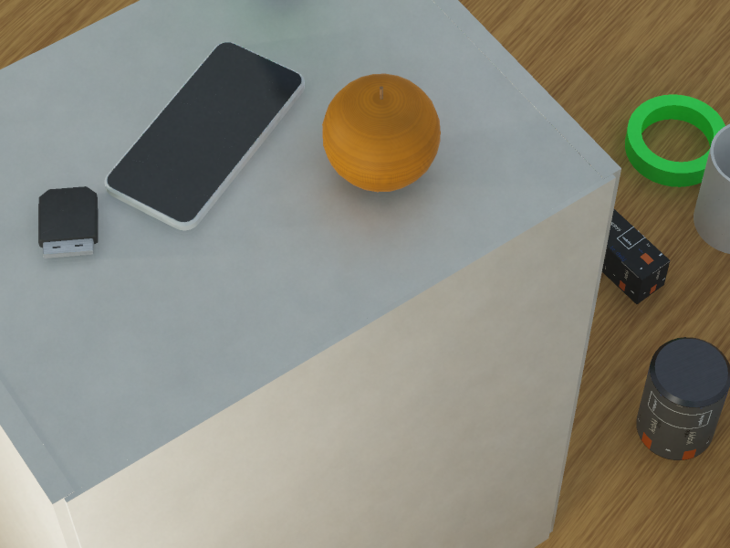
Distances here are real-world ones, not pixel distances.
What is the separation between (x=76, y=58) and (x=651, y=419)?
68.2 centimetres

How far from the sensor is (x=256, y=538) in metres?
1.24

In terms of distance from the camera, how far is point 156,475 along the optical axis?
3.547ft

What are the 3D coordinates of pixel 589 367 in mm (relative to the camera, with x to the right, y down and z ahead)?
(220, 92, 1730)

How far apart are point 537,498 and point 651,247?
1.117ft

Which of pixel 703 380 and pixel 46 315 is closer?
pixel 46 315

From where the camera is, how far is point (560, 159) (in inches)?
46.32

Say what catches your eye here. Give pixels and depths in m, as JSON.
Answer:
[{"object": "can", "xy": [683, 398], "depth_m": 1.584}]

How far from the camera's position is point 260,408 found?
43.32 inches

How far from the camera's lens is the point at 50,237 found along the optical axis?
113.2 cm

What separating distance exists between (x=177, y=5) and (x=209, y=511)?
0.36 m

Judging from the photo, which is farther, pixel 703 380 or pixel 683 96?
pixel 683 96

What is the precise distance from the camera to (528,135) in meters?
1.19

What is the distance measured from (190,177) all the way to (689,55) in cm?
93.9

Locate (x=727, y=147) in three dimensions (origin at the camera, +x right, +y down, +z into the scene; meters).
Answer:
(0.367, -0.128, 1.784)

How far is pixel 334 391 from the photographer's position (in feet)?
3.76

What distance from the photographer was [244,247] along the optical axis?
113.9cm

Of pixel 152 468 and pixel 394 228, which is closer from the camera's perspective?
pixel 152 468
